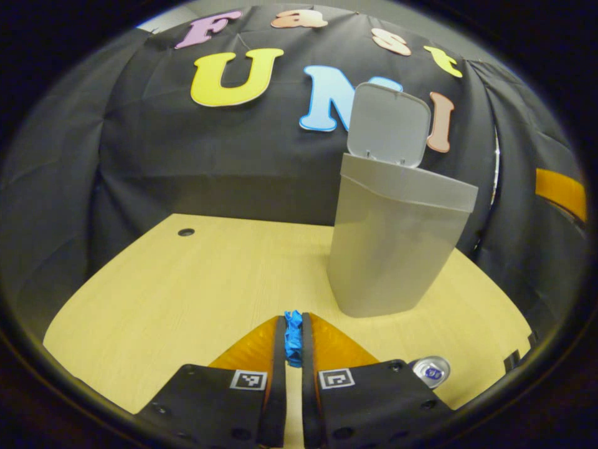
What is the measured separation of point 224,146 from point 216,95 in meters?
0.262

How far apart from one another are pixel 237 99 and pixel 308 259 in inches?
27.81

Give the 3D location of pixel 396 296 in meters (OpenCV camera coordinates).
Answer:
(0.187, 0.152, 0.324)

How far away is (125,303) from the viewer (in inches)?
10.62

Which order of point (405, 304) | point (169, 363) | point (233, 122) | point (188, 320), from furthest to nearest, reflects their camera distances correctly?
point (233, 122)
point (405, 304)
point (188, 320)
point (169, 363)

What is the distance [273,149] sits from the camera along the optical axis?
2.230 feet

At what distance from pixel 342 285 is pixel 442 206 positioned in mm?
246

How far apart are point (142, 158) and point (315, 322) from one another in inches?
40.90

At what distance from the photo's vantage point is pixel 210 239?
0.602 meters

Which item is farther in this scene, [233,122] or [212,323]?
[233,122]

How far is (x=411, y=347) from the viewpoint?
0.842ft

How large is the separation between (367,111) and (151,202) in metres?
0.986

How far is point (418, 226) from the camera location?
0.259 m

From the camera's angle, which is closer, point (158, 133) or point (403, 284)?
point (403, 284)

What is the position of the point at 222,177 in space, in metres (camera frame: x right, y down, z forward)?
(-0.302, -0.214, 0.728)

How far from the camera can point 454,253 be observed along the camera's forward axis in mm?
650

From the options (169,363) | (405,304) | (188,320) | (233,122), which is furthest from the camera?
(233,122)

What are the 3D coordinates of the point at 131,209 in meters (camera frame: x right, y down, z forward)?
(-0.902, -0.102, 0.798)

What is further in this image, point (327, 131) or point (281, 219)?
point (281, 219)

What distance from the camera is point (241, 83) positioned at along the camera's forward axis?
1.860 feet

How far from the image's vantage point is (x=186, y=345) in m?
0.230

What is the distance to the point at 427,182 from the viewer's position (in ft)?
0.767

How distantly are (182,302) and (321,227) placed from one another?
590mm
